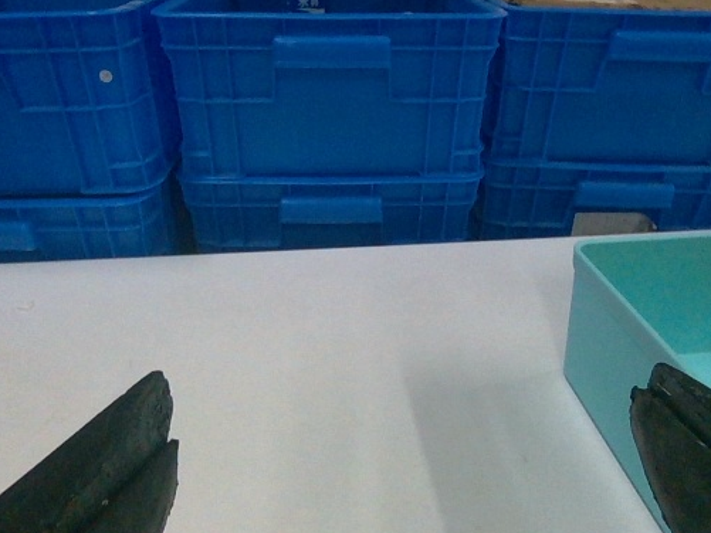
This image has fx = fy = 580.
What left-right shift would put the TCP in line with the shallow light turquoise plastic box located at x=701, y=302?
I need to move sideways to line up with the shallow light turquoise plastic box located at x=701, y=302, and the move is 232 millimeters right.
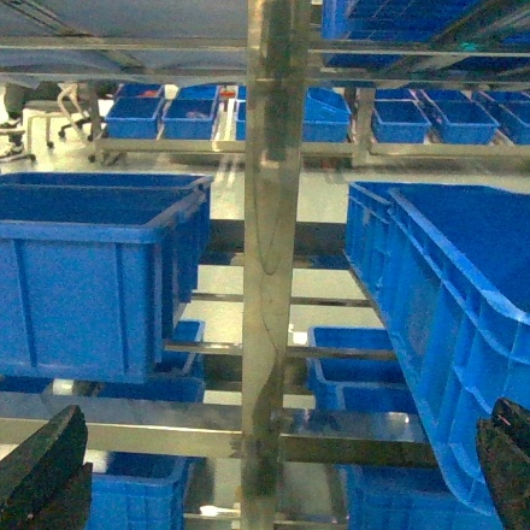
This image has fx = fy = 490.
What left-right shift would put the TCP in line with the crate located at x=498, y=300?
I need to move sideways to line up with the crate located at x=498, y=300, and the move is 158 millimeters right.
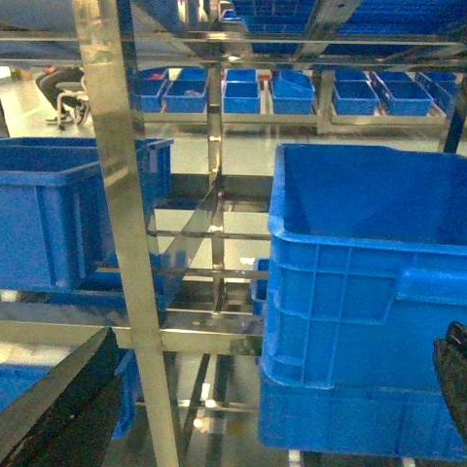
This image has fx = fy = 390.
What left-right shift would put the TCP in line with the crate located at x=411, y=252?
I need to move sideways to line up with the crate located at x=411, y=252, and the move is 125 millimeters right.
